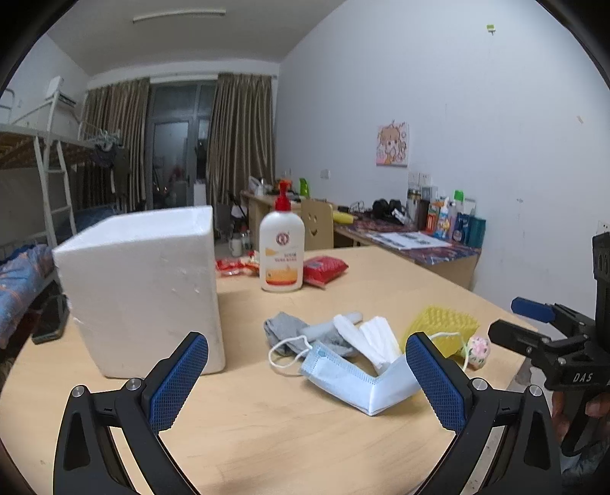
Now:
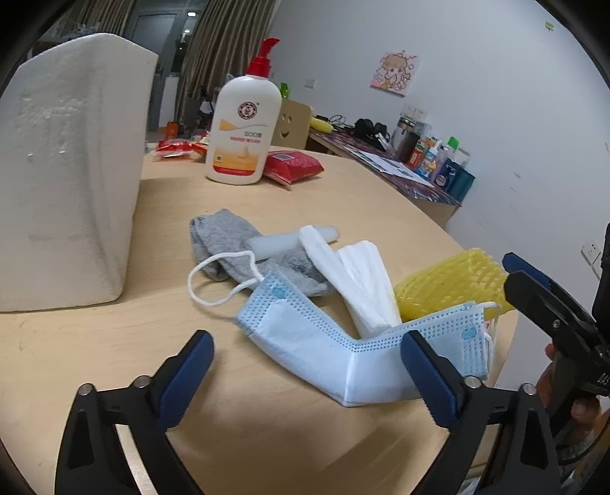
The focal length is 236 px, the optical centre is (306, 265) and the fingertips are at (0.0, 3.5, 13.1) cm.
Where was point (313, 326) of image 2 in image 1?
[344, 370]
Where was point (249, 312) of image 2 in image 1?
[306, 364]
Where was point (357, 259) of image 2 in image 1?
[372, 330]
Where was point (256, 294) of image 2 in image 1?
[309, 355]
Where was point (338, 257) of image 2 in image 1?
[360, 331]
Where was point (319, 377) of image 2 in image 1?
[351, 397]
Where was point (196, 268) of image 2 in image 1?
[272, 349]
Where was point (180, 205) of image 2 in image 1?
[248, 311]
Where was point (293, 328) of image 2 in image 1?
[332, 371]
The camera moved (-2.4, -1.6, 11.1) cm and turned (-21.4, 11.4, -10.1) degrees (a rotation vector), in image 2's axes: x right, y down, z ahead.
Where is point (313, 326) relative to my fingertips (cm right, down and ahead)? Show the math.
In image 1: (344, 370)
Lens distortion: too large to triangulate
Depth: about 13.4 cm
Right of the camera = (x - centre x) * depth / focal length = (313 - 306) * 13.4 / 236 = 0.4 cm
Down from the camera = (y - centre y) * depth / focal length = (326 - 265) * 13.4 / 236 = 3.5 cm
Offset = (right, down, depth) - fingertips = (0.4, 3.5, 13.4) - (0.0, 3.5, 13.1) = (0.4, 0.0, 0.3) cm
Would the fingertips close on that exact spot? yes
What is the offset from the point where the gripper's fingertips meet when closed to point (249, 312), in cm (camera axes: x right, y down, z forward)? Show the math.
In image 1: (306, 364)
Lens distortion: too large to triangulate
Depth: about 11.3 cm
Right of the camera: about -2.8 cm
Down from the camera: about 2.4 cm
Offset = (right, down, depth) - fingertips = (-2.8, 2.4, 11.3) - (0.0, 3.5, 13.1) = (-2.8, -1.1, -1.8) cm
Would the fingertips close on that exact spot? maybe
